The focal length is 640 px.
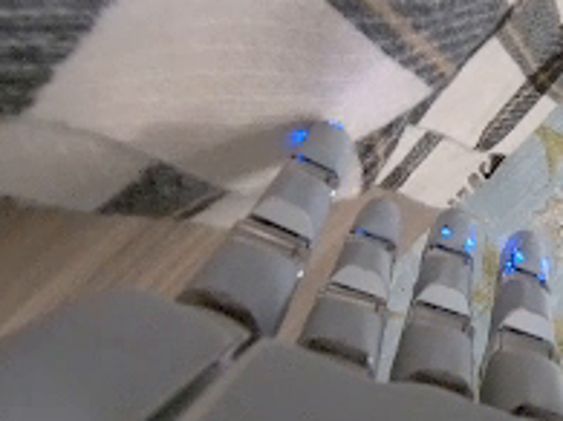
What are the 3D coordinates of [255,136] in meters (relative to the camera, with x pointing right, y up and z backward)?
(-0.005, 0.020, -0.202)

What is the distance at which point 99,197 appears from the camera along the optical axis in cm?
19.0

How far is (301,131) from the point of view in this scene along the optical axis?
20.2 cm

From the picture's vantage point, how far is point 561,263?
0.518 metres

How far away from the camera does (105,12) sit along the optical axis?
0.147 meters

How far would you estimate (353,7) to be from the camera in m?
0.183

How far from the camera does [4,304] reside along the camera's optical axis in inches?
8.28

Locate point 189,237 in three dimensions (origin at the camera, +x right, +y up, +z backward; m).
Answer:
(-0.029, -0.010, -0.256)

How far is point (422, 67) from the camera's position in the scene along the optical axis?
0.211m

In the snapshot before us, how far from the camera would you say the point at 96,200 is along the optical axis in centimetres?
19.1

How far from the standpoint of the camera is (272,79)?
189mm
